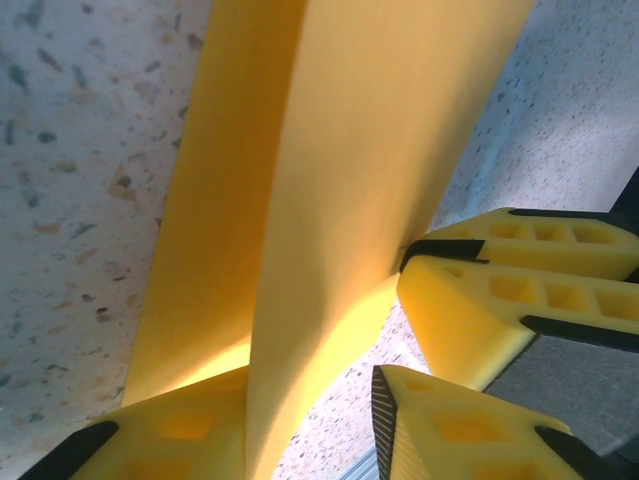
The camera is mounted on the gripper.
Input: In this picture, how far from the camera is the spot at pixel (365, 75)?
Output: It's 2.9 in away.
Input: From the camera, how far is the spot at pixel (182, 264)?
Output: Around 3.0 in.
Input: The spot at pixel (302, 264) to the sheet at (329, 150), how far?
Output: It comes to 1.0 in.
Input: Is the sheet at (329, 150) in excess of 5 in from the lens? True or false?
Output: False.
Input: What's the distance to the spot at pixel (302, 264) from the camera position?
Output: 3.3 in, roughly.
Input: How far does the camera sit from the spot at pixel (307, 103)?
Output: The spot at pixel (307, 103) sits about 2.7 in away.
